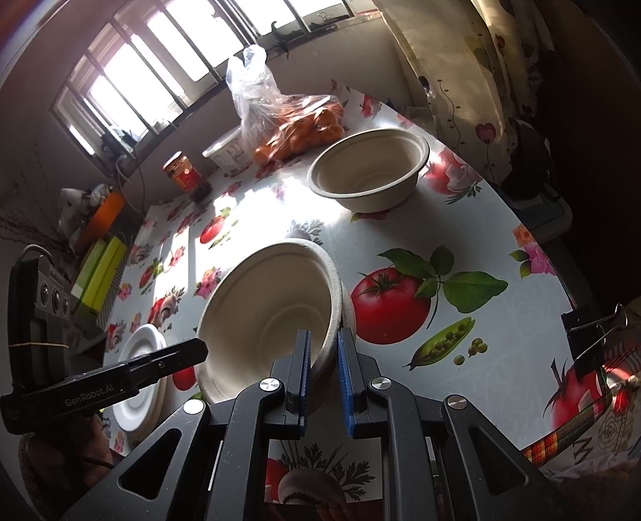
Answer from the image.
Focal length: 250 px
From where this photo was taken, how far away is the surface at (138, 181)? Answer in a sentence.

I'd say 669 millimeters.

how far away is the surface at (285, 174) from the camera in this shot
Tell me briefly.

Depth: 407 millimeters.

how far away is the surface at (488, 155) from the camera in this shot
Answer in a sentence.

The surface at (488, 155) sits about 352 millimeters away.

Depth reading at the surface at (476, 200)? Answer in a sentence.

I'd estimate 197 millimeters.

